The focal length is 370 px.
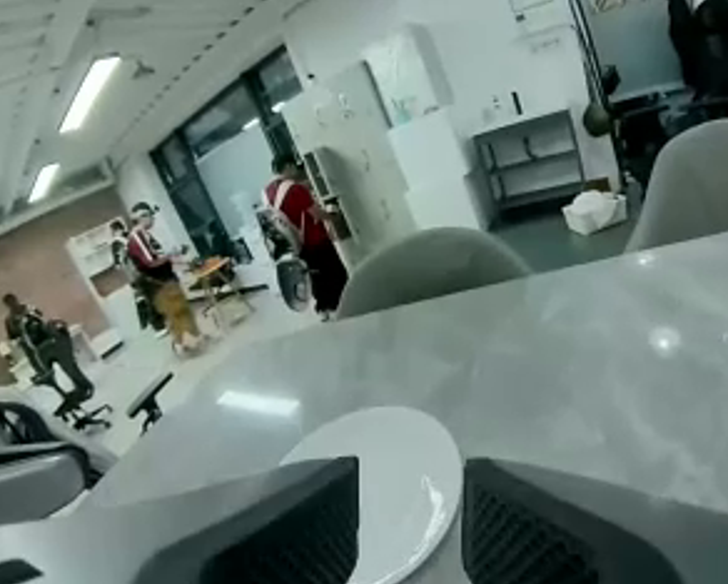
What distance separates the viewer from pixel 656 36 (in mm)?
1814

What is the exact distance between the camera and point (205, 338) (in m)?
4.096

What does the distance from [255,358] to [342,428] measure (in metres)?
0.262

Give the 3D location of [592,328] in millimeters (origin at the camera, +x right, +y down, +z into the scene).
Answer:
(193, 33, 286)

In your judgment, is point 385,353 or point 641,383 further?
point 385,353

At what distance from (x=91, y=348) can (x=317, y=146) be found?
14.286 ft

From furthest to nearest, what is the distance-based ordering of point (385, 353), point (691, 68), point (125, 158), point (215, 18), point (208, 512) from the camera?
point (125, 158) → point (215, 18) → point (691, 68) → point (385, 353) → point (208, 512)

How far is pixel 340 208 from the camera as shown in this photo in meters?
3.126

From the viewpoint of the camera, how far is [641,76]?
2.006 metres

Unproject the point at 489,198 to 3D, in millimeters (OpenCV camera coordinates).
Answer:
(972, -729, 2764)

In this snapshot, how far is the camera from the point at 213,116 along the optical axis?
13.868 feet

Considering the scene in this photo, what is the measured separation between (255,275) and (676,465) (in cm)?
486.8

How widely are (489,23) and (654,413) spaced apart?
2.969 metres

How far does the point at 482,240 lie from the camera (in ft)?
1.481

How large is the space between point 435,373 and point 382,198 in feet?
9.113

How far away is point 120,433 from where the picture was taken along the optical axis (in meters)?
2.912

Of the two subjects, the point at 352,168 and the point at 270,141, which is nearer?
the point at 352,168

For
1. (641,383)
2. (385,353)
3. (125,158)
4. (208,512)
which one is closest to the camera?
(641,383)

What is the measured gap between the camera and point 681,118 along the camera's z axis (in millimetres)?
1284

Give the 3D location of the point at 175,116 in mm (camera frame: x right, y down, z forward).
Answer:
(-2291, -2064, 4074)

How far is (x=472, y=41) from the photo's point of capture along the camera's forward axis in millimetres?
2379

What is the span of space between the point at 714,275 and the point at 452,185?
244.0 cm

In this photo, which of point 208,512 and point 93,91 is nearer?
point 208,512
